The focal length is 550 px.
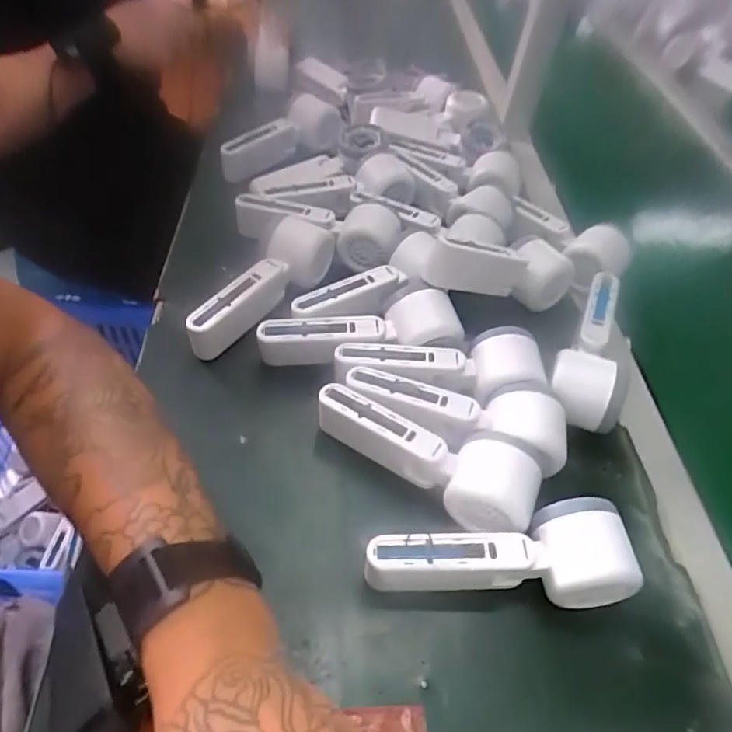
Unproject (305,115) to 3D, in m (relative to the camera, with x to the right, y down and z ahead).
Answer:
(-0.066, -0.270, 0.587)

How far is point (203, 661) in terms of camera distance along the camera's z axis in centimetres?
22.0

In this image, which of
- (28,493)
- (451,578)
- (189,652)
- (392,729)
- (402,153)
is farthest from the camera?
(28,493)

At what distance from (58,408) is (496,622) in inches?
11.38

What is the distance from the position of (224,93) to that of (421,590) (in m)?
0.605

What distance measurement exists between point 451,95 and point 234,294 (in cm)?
40.7

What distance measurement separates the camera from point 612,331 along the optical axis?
0.459 metres

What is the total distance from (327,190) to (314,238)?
0.078 m

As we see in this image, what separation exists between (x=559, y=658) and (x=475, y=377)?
199mm

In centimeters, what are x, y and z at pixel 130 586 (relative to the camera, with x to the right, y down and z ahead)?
(-10.4, 9.7, 24.1)

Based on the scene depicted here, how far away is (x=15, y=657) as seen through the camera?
0.425 m

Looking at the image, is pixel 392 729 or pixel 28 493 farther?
pixel 28 493

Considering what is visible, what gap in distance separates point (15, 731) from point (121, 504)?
0.866 feet

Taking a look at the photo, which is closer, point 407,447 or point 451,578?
point 451,578

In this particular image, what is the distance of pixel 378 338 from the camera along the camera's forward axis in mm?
434

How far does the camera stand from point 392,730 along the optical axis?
0.271 meters

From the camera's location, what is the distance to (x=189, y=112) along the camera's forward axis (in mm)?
782

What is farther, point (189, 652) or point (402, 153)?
point (402, 153)

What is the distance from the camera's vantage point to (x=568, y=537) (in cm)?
34.1

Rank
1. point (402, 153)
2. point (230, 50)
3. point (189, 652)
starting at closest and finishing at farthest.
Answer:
point (189, 652) < point (230, 50) < point (402, 153)

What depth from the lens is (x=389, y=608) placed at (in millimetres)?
349

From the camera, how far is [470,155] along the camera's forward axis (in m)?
0.607

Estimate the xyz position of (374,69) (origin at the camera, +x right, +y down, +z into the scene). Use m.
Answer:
(0.010, -0.339, 0.624)
